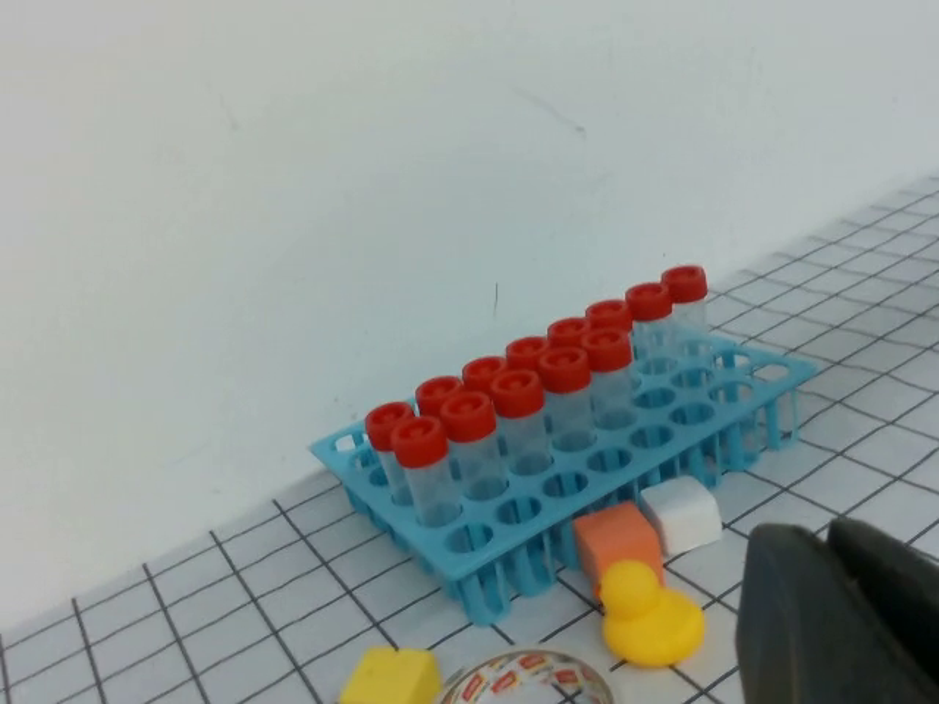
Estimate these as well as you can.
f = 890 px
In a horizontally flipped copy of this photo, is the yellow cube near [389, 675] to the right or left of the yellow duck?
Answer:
right
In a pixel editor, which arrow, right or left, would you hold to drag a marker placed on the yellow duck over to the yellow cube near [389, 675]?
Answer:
left
